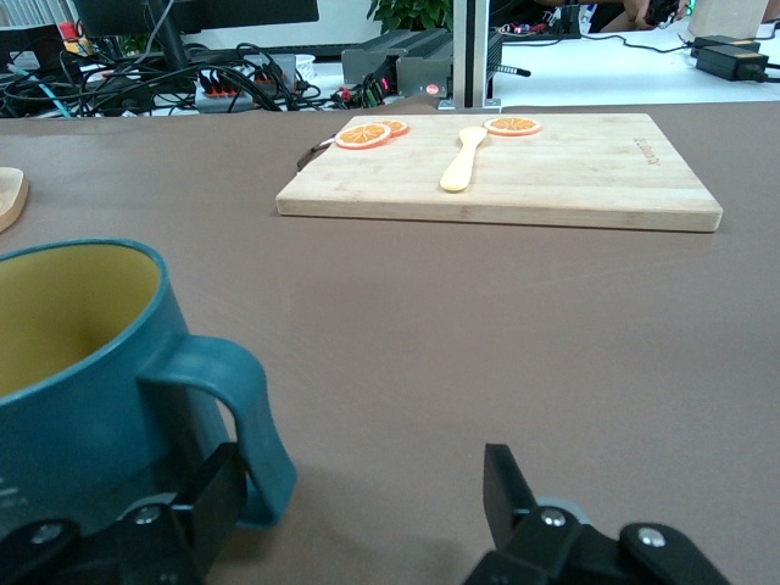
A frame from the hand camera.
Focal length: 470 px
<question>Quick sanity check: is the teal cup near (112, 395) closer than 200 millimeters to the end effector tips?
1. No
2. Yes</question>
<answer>2</answer>
